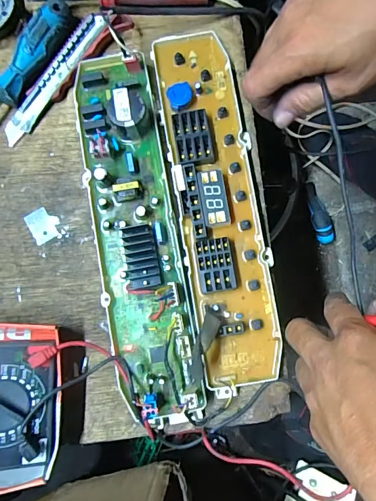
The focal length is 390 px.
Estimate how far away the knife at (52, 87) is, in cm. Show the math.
Edges: (100, 15), (7, 142)
Physical size parallel to the image plane ~ 15.5 cm
Size in pixels = sqrt((100 - 7)**2 + (142 - 15)**2) = 157 px
Distance = focal length * physical size / size in pixels = 390 * 15.5 / 157 = 38.5 cm
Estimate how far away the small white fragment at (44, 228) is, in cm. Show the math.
Edges: (35, 209), (52, 239)
Physical size parallel to the image plane ~ 3.3 cm
Size in pixels = sqrt((52 - 35)**2 + (239 - 209)**2) = 34 px
Distance = focal length * physical size / size in pixels = 390 * 3.3 / 34 = 37.9 cm
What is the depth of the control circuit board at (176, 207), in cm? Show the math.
Edges: (140, 53), (202, 422)
Physical size parallel to the image plane ~ 33.6 cm
Size in pixels = sqrt((202 - 140)**2 + (422 - 53)**2) = 374 px
Distance = focal length * physical size / size in pixels = 390 * 33.6 / 374 = 35.0 cm
